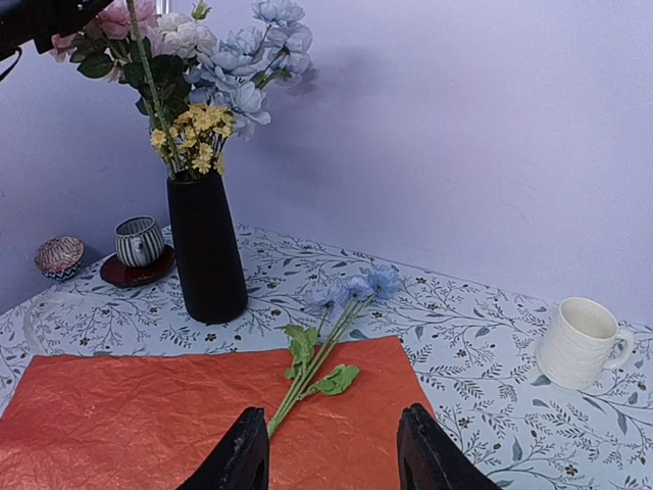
Question: If you're looking at the tall black vase at (209, 265) in the image and want to look at the white mug at (572, 351) next, which way do you shift your gaze, right or left?
Answer: Right.

Question: Trimming one side off the image so that the white mug at (572, 351) is cut out, which side goes, the left or right?
Answer: Right.

